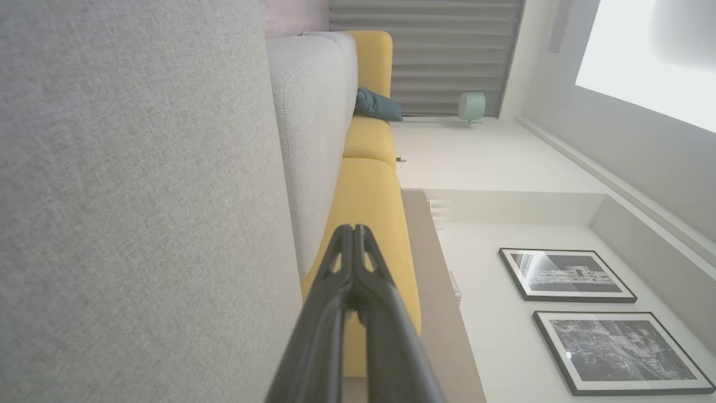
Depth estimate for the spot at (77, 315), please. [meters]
Depth: 0.122 m.
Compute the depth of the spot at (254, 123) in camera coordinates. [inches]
11.9 in from the camera.
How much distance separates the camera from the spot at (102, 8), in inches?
Around 5.1 in.
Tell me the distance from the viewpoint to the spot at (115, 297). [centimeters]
I'd say 14.1 cm.
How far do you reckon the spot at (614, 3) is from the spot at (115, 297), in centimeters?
My estimate is 330.2 cm.
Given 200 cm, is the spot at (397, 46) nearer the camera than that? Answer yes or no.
No.
